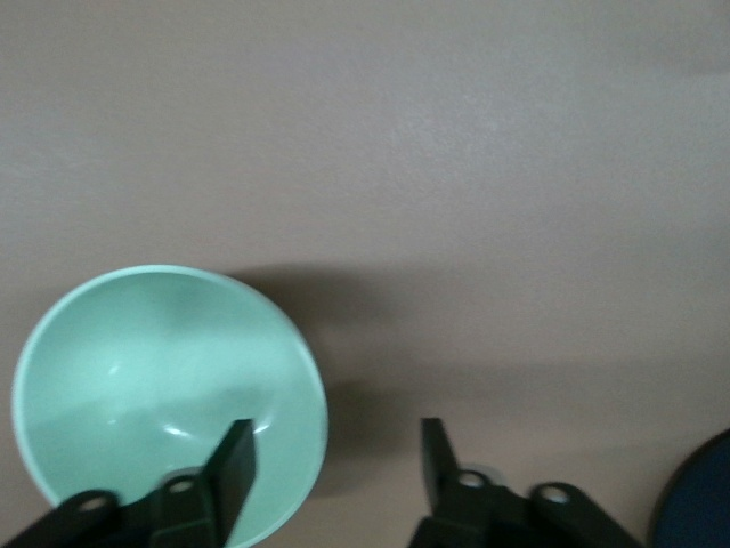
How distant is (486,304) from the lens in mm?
227

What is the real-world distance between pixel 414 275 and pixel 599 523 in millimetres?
144

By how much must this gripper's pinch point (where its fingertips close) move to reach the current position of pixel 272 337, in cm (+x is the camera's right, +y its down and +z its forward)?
(-3.8, -2.8, 6.2)

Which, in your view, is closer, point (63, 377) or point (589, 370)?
point (63, 377)

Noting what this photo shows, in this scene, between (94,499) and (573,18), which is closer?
(94,499)

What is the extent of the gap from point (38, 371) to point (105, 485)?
6.6 cm

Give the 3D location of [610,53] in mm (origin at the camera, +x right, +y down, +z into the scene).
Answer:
(116, -106, 208)

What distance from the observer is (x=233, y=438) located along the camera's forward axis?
0.462ft

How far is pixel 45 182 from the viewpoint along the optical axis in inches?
8.73

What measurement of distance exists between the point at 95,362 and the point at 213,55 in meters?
0.162

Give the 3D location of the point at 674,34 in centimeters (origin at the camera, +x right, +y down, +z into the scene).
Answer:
(14.5, -11.3, 20.6)

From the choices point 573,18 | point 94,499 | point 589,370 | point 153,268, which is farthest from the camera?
point 589,370

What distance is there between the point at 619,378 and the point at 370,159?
0.174 metres

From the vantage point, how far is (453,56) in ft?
0.687

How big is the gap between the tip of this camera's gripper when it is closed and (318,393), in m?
0.033

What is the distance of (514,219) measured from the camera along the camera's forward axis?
22.0cm

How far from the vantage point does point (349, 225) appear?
222mm

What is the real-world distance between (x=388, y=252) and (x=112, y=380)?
0.157 m

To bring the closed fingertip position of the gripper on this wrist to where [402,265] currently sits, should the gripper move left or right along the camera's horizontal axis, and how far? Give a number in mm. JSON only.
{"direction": "right", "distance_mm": 28}

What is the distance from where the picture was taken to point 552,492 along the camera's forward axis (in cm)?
10.4

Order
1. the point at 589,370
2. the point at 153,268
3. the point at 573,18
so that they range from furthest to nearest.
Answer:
the point at 589,370
the point at 573,18
the point at 153,268

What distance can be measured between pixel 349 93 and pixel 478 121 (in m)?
0.064

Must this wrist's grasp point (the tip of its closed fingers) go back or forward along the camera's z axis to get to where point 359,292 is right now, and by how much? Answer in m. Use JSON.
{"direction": "forward", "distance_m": 0.064}

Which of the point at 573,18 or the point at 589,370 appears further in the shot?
the point at 589,370

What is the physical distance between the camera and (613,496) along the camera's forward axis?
0.795 feet

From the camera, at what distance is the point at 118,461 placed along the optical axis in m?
0.225

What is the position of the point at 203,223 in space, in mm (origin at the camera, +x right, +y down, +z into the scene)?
(-83, -27, 224)
